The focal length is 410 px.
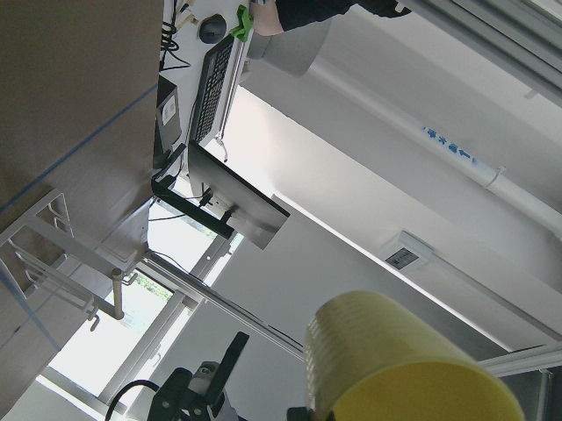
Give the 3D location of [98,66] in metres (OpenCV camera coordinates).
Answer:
(-0.256, -0.206, 0.572)

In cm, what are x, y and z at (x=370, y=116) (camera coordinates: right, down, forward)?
(54.2, -59.1, 249.6)

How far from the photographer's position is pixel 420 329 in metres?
0.202

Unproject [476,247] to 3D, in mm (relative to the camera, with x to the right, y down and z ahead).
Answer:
(1148, 206, 2405)

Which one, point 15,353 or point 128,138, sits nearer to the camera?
point 128,138

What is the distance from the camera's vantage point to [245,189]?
1041mm

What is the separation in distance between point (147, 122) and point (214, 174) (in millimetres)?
289

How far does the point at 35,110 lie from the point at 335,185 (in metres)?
2.229

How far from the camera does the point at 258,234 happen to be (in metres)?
1.290

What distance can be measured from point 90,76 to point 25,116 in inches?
4.43

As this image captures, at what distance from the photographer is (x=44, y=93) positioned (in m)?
0.505

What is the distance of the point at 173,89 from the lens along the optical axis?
36.97 inches

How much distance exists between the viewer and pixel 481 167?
2.409 meters

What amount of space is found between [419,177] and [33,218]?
2.170 m

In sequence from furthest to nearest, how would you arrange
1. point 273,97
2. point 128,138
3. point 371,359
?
1. point 273,97
2. point 128,138
3. point 371,359

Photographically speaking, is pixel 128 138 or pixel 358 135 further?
pixel 358 135

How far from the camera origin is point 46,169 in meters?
0.606

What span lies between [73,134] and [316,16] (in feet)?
3.200

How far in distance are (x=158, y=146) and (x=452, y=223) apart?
1.846m

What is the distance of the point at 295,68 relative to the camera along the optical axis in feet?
7.063

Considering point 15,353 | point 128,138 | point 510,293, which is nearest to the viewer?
point 128,138

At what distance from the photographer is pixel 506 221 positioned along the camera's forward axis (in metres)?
2.454
